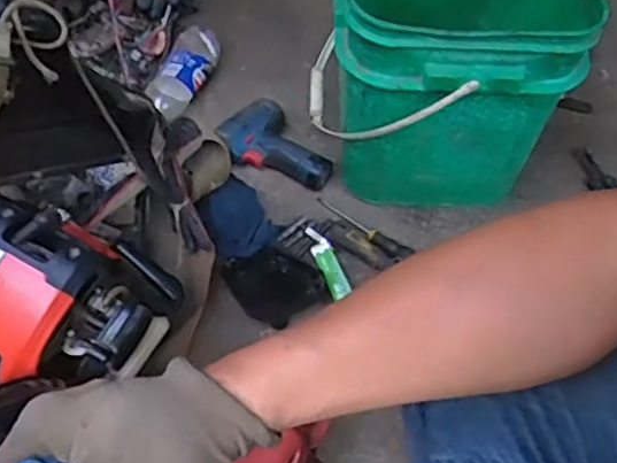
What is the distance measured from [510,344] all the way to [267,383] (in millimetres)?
124

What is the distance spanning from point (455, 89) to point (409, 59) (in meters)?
0.069

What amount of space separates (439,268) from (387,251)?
1.995ft

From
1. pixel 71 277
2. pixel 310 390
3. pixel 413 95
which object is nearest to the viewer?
pixel 310 390

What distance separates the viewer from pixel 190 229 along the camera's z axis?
85.4 cm

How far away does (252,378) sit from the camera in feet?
1.061

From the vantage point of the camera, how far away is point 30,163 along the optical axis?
2.849 feet

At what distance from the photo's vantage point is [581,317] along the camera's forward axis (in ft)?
1.113

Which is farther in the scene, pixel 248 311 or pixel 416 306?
pixel 248 311

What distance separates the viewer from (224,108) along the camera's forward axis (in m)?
1.136

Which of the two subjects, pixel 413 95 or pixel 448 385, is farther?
pixel 413 95

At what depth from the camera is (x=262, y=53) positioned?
4.010 feet

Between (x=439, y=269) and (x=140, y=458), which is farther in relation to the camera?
(x=439, y=269)

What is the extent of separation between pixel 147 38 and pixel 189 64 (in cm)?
11.1

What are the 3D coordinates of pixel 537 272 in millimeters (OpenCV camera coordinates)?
(114, 21, 335)

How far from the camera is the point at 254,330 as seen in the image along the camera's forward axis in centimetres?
88.7

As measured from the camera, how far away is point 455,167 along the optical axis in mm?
943

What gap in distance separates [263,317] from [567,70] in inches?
18.82

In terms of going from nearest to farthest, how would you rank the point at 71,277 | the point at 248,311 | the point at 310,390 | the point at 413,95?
the point at 310,390 → the point at 71,277 → the point at 413,95 → the point at 248,311

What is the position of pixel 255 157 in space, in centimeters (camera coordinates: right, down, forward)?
(-7.9, -11.1, 103.3)

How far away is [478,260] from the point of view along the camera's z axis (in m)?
0.347

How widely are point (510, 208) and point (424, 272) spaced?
2.356 ft

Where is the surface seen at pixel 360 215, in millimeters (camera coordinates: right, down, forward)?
(76, -24, 999)
